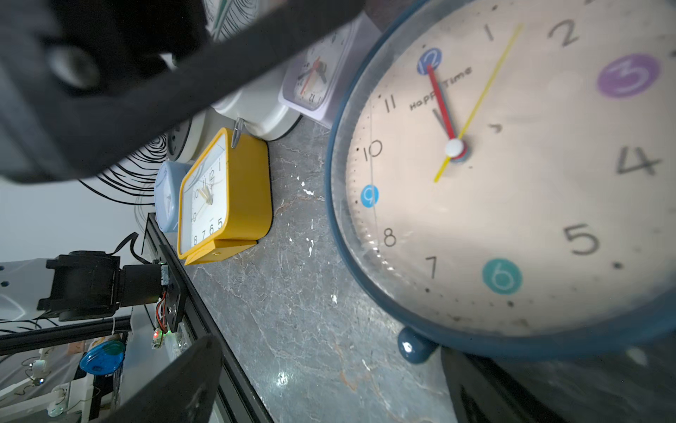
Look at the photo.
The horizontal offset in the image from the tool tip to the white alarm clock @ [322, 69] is 0.7 cm to the left.
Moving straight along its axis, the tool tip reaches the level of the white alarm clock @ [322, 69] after 11.4 cm.
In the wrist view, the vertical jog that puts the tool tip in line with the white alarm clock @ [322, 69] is 9.6 cm up.
